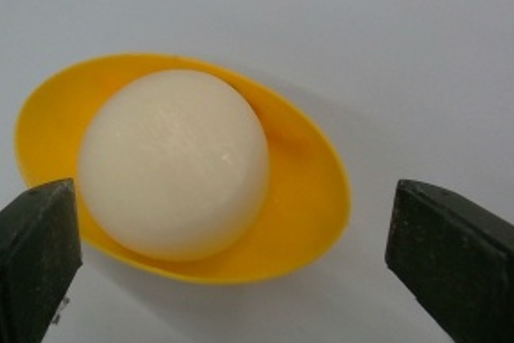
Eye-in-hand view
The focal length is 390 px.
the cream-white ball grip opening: 6 cm
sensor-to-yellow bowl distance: 14 cm
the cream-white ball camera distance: 12 cm
